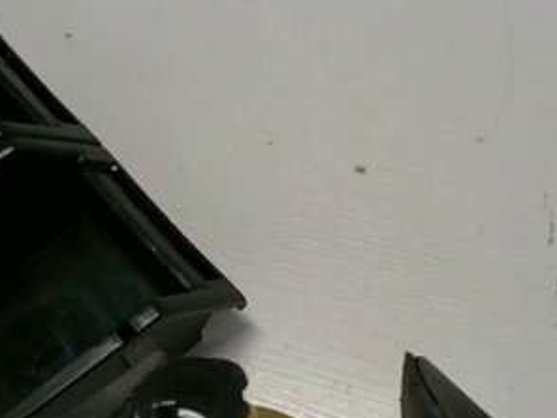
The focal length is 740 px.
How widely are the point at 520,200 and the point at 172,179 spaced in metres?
0.20

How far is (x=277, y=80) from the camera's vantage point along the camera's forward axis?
18.19 inches

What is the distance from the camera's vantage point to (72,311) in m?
0.39

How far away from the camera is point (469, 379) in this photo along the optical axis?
0.36 meters

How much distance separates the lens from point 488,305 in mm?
381

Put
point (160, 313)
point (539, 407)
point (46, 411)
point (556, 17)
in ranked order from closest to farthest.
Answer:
1. point (46, 411)
2. point (160, 313)
3. point (539, 407)
4. point (556, 17)

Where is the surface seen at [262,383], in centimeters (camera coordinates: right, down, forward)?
(-0.8, 8.8, 36.7)

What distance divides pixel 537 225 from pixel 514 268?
0.03 metres

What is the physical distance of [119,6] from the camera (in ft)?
1.63

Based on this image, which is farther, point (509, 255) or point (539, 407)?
point (509, 255)

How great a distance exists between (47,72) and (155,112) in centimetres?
7.5

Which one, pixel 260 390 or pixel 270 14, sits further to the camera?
pixel 270 14

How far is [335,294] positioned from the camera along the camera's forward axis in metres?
0.39

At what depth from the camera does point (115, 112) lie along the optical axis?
45.5 centimetres

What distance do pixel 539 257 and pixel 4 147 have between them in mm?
276

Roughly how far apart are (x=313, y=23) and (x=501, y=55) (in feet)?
0.39

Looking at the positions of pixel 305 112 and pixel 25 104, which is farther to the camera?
pixel 305 112

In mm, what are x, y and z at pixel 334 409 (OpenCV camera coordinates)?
(27, 100, 358)

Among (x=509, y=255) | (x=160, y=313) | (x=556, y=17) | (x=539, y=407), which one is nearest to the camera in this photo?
(x=160, y=313)

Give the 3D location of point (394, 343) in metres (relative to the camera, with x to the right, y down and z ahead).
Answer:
(0.060, 0.069, 0.374)

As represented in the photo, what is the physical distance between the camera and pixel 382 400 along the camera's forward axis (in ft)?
1.18

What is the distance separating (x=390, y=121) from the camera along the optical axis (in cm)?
44.3

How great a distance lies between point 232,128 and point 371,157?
0.275 ft
